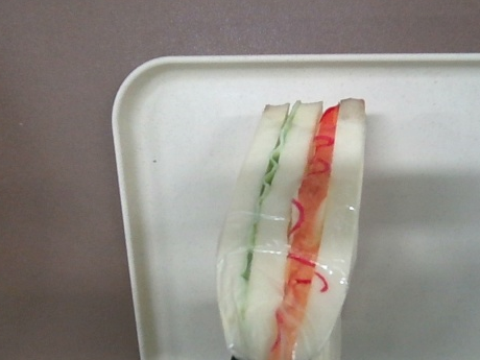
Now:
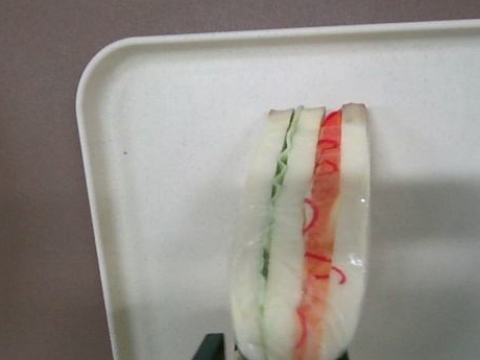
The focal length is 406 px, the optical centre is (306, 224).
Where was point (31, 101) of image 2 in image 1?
[64, 110]
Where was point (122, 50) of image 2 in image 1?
[157, 68]
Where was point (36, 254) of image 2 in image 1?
[64, 253]
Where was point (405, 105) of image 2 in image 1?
[415, 125]
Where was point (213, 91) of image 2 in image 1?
[240, 107]
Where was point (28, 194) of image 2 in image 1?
[58, 197]
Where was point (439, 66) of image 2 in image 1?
[447, 91]
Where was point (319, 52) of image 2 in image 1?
[340, 75]
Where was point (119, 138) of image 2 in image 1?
[150, 147]
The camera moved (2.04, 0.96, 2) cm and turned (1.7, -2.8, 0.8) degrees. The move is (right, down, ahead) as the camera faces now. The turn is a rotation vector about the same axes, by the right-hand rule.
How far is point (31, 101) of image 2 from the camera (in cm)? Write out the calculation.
Same point in image 1: (64, 110)
Lens distortion: small
Without the rotation = (64, 110) rotated by (-1.7, 2.8, -0.8) degrees = (90, 129)
Shift in x = 90 - 31 = 59 px
Pixels from centre = 90 - 306 = -216 px
Depth = (focal length × move right - pixels from centre × move ahead) / shift = (406 × 2.04 - (-216) × 2) / 59 = (828.24 - (-432)) / 59 = 1260.24 / 59 = 21.4 cm
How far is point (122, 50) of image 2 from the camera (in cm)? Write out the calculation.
Same point in image 1: (157, 68)
Lens distortion: small
Without the rotation = (157, 68) rotated by (-1.7, 2.8, -0.8) degrees = (179, 86)
Shift in x = 179 - 122 = 57 px
Pixels from centre = 179 - 306 = -127 px
Depth = (focal length × move right - pixels from centre × move ahead) / shift = (406 × 2.04 - (-127) × 2) / 57 = (828.24 - (-254)) / 57 = 1082.24 / 57 = 19.0 cm
